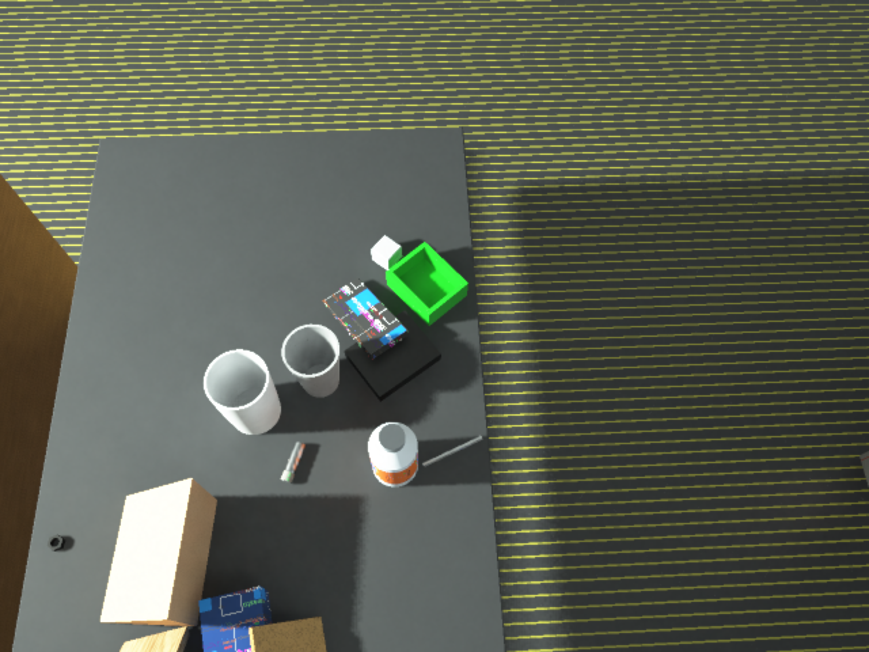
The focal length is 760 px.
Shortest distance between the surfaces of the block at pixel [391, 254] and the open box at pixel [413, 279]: 13 millimeters
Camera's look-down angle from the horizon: 65°
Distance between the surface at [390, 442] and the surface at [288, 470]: 166 millimeters
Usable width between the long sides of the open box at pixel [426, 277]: 59 millimeters
